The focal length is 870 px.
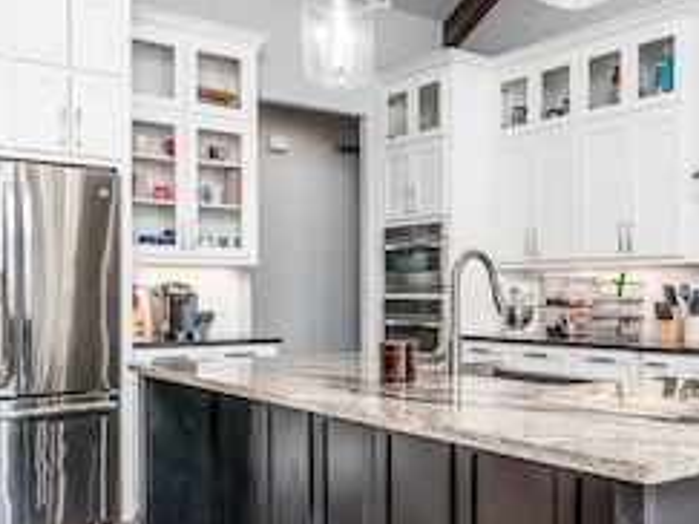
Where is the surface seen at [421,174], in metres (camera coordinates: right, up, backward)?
(0.54, 0.61, -6.15)

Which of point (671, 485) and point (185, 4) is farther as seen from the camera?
point (185, 4)

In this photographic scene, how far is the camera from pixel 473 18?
6.69 m

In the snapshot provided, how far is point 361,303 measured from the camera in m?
7.29

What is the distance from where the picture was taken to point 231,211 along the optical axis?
19.0ft

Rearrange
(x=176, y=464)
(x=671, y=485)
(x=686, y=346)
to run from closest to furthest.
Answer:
(x=671, y=485) < (x=176, y=464) < (x=686, y=346)

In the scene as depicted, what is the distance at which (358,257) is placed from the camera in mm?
7676

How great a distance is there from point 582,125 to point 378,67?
206 cm

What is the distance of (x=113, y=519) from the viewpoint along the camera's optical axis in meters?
4.68

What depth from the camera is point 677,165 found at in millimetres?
4643

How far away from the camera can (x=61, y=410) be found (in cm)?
459

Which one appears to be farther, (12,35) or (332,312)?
(332,312)

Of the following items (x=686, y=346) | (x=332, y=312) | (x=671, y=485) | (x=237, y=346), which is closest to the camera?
(x=671, y=485)

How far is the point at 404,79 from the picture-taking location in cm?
639

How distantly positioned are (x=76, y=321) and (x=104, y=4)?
1653 millimetres

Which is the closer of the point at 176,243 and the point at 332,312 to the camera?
the point at 176,243

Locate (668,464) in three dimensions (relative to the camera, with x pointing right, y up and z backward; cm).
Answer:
(51, -32, -131)

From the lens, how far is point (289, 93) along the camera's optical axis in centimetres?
626

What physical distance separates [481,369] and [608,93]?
111 inches

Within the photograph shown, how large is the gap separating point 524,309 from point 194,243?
2164 millimetres

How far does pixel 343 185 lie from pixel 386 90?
1261 millimetres

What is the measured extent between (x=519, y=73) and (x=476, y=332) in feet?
5.84

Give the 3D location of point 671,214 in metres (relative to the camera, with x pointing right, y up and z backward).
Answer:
(1.82, 0.27, -4.68)
